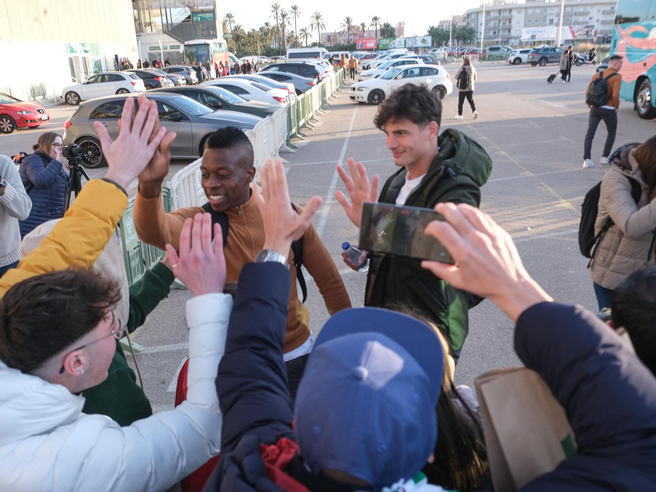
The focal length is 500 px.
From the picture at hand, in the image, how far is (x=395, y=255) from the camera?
5.01 feet

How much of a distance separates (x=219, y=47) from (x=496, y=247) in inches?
2032

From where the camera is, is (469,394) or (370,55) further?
(370,55)

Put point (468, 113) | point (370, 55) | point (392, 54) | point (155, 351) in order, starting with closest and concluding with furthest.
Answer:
1. point (155, 351)
2. point (468, 113)
3. point (392, 54)
4. point (370, 55)

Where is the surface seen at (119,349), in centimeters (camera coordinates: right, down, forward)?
(-94, 47, 224)

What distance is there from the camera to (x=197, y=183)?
21.5 feet

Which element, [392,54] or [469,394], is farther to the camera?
[392,54]

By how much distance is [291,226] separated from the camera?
4.84 ft

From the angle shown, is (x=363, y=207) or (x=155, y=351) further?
(x=155, y=351)

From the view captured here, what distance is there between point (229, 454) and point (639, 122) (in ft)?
56.8

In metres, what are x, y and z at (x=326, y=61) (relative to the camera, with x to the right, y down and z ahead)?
(-0.14, -13.25, 36.01)

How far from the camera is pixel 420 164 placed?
9.01ft

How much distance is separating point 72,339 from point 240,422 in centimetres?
56

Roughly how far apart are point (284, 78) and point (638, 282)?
81.1ft

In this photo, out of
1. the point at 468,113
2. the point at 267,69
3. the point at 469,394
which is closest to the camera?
the point at 469,394

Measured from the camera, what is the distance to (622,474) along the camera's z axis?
0.89 meters

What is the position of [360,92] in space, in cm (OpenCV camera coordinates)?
(147, -690, 2265)

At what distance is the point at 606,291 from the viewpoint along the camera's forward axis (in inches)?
136

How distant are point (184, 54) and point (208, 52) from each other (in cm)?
218

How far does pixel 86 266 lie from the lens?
1670 mm

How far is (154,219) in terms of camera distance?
2235mm

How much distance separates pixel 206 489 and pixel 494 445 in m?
0.65

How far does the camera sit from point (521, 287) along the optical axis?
1.08 meters
